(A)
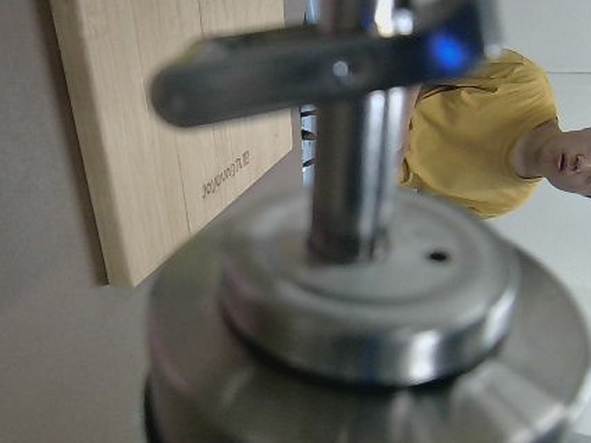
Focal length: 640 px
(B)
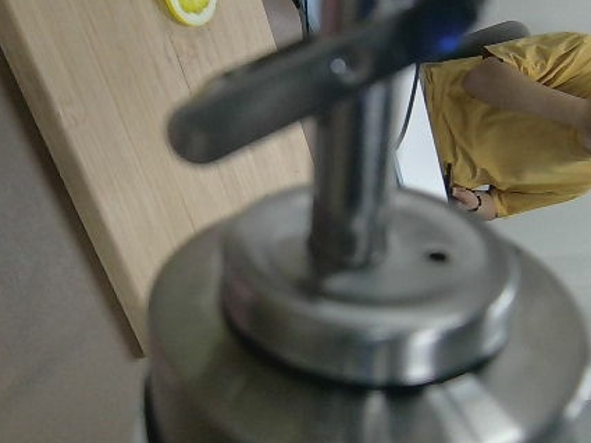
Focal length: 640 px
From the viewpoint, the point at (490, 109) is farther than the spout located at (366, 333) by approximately 160.0 centimeters.
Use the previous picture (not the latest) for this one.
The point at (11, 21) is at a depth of 27.3 centimeters.
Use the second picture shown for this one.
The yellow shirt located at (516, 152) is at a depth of 175.9 centimeters.
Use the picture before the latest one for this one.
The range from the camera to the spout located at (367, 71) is 11.6 centimeters.
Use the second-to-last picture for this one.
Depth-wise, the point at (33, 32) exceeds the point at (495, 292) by 15.6 centimeters.
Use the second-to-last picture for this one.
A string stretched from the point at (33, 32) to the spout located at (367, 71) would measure 22.4 centimeters.
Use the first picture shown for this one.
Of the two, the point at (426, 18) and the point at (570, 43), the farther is the point at (570, 43).
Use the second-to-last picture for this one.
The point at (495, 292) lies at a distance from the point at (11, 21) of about 24.0 centimeters.
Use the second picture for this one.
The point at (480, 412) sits 12.2 centimeters from the camera.
